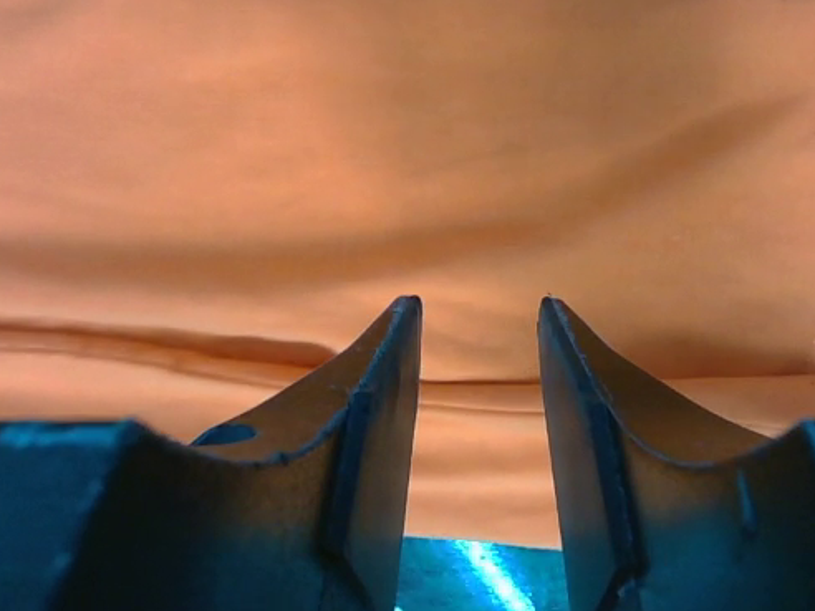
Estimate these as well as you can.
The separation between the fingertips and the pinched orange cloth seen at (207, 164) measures 10.7 cm.
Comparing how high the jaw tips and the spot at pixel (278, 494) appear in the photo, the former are higher.
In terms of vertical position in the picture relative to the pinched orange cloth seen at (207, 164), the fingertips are further down.
